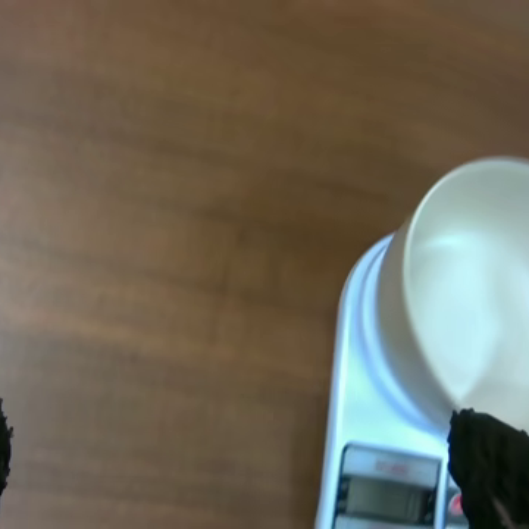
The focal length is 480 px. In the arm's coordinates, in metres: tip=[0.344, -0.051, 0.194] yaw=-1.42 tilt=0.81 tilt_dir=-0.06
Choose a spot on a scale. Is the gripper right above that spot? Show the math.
Scale: pixel (388, 485)
Going straight down, the gripper lands at: (163, 430)
Error right in the image ≈ 0.136 m
Error up in the image ≈ -0.030 m
Image right, in the arm's axes = (cos(yaw), sin(yaw)) = (cos(-1.42), sin(-1.42)) = (0.150, -0.989)
Image up, in the arm's axes = (-sin(yaw), cos(yaw)) = (0.989, 0.150)
Move = error right × image right + error up × image up = 0.136 × (0.150, -0.989) + (-0.030) × (0.989, 0.150) = (-0.009, -0.139) m
Target = tip + move = (0.344, -0.051) + (-0.009, -0.139) = (0.335, -0.190) m
Length of the move = √((-0.009)² + (-0.139)²) = 0.139 m
Lined up (within 0.02 m)? 0.139 ≥ 0.02, so no
